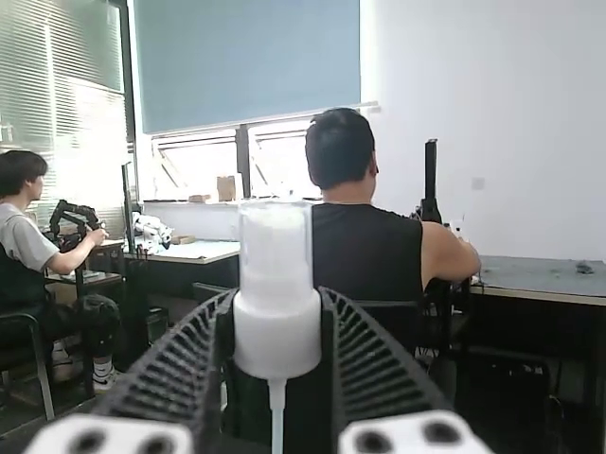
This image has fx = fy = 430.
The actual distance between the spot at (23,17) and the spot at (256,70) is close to 130.0 centimeters.
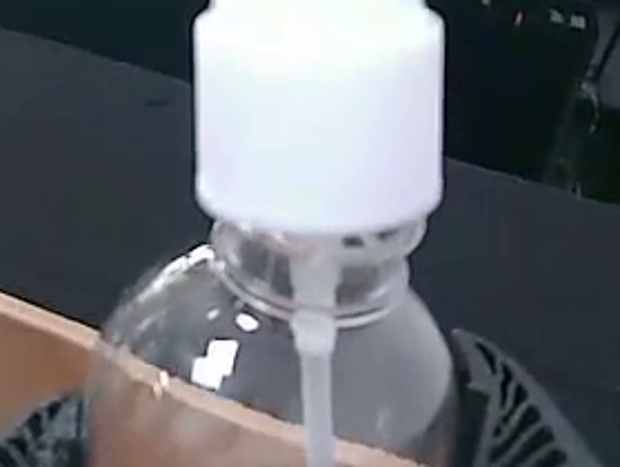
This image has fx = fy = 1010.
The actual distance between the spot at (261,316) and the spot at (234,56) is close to 2.8 centimeters.
